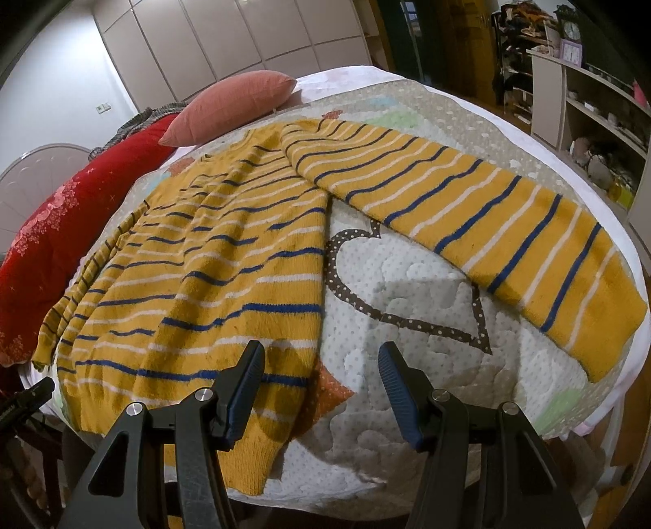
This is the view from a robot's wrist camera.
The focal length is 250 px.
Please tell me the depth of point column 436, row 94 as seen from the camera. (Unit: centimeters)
approximately 35.1 centimeters
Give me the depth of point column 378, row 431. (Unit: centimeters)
approximately 11.1 centimeters
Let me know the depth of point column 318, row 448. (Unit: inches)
approximately 4.5 inches
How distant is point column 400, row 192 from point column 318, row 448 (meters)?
approximately 0.187 meters
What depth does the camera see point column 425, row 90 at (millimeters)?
approximately 376 millimeters
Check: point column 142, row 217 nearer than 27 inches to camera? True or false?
true
